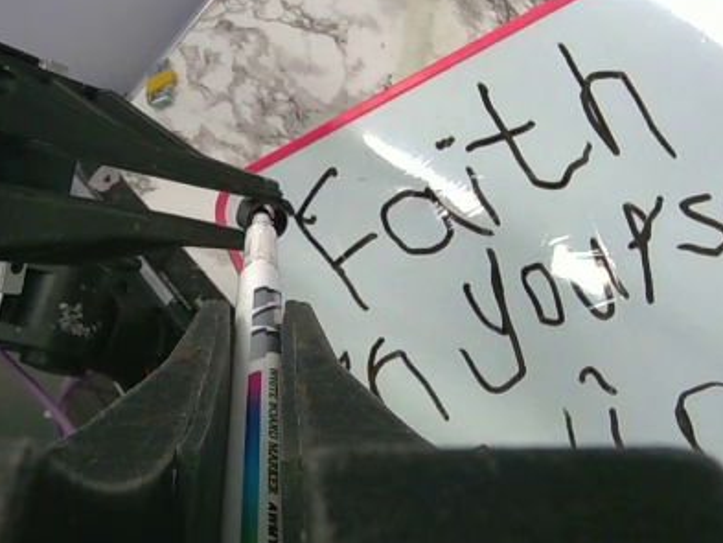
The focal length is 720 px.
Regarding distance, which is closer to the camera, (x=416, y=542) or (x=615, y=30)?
(x=416, y=542)

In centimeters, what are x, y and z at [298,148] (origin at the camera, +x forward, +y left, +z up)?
(37.0, 3.3, 6.4)

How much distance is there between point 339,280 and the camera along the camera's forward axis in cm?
37.4

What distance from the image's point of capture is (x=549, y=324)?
1.158ft

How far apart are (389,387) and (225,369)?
0.27 metres

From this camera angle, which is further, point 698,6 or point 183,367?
point 698,6

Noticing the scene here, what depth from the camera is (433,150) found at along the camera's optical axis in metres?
0.35

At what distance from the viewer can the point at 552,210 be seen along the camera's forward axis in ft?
1.14

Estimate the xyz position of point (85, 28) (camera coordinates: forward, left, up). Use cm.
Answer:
(68.5, 27.5, 24.2)

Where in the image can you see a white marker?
[262,514]

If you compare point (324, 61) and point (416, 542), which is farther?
point (324, 61)

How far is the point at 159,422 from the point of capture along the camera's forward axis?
0.09 metres

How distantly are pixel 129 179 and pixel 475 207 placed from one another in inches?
16.87

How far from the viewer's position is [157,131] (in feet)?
0.73

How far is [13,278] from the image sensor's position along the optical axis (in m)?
0.46

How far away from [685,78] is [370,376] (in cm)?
20.2

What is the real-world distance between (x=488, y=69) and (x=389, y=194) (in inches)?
3.00

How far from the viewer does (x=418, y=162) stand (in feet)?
1.17
